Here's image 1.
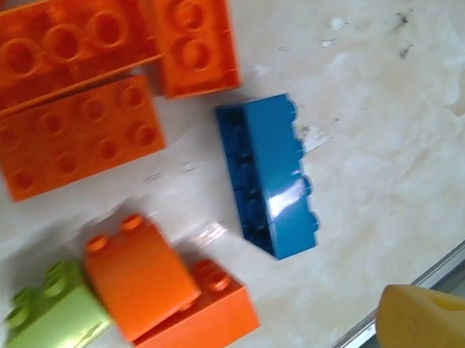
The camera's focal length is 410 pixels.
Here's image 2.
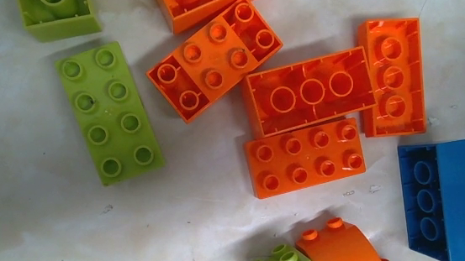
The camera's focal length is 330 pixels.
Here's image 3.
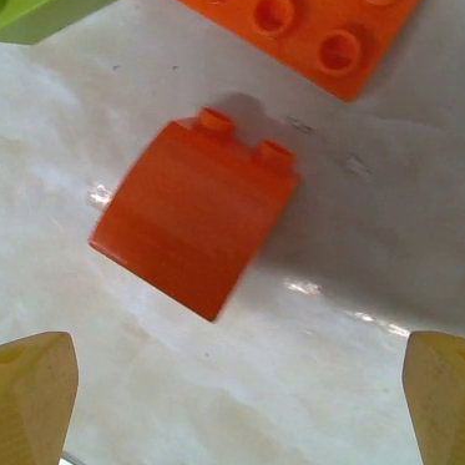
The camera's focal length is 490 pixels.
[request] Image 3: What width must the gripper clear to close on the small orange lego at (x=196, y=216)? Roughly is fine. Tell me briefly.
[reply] 3 cm
